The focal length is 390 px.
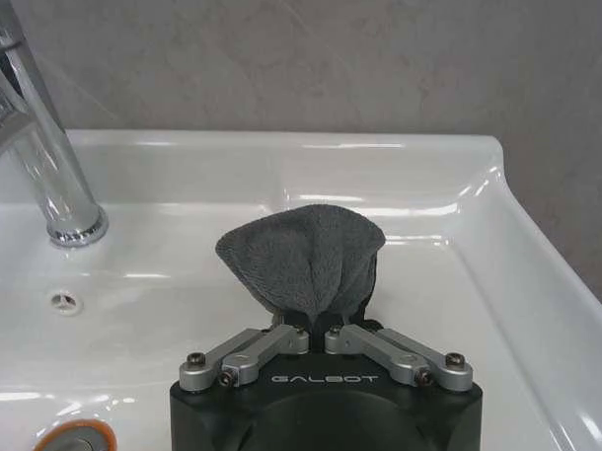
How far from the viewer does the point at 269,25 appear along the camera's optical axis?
0.30 metres

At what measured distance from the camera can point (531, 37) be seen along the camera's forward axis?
32.7cm

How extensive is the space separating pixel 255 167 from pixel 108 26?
6.21 inches

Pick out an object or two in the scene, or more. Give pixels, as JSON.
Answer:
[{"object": "dark grey towel", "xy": [306, 257]}]

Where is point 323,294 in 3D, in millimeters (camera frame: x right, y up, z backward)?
(10, -32, -177)

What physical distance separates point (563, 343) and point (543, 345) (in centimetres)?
1.2

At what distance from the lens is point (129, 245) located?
1.090 ft

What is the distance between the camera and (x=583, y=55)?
0.34 meters

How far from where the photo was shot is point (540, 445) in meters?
0.23

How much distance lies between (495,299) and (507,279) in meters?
0.02

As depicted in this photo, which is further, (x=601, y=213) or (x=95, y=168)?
(x=601, y=213)

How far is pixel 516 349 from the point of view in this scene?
10.64 inches

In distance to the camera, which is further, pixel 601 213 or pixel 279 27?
pixel 601 213

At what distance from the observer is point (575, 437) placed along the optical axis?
0.23 metres

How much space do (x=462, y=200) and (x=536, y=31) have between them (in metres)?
0.15

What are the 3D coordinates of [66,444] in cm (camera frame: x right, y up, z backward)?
(-19.9, -18.6, -31.4)

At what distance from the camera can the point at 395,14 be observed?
0.30m

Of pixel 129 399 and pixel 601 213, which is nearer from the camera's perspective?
pixel 129 399
